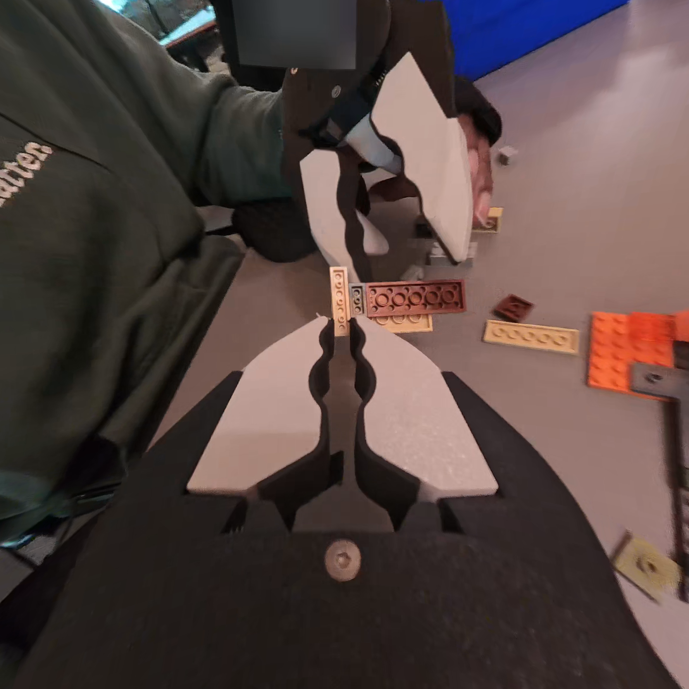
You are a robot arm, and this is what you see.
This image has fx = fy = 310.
How much is the distance from point [30, 142] to point [67, 263] (inches)?
3 inches

How much is the distance from point [11, 479] to point [386, 383] (inches)?
11 inches

How much is the distance from point [503, 407] to point [310, 471] (inches)?
6 inches

Compare the depth of point [67, 263] and point [386, 383]; which is closer to the camera?
Point [386, 383]

Point [11, 479] — depth (inches)?
8 inches

Camera-to-point [310, 471] range (inches)?
3 inches

